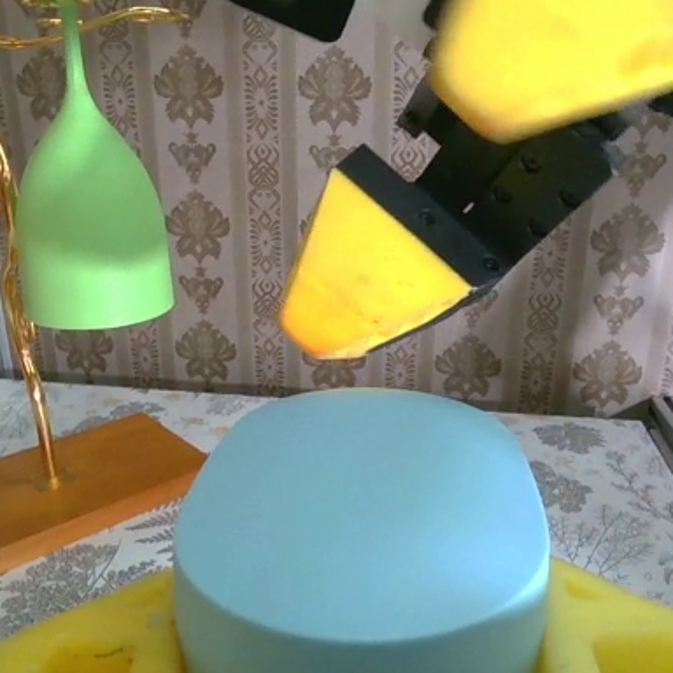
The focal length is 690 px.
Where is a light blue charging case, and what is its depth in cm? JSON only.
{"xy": [365, 535], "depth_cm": 6.4}
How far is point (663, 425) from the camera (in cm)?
65.2
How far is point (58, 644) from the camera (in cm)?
6.8
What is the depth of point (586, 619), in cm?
7.0
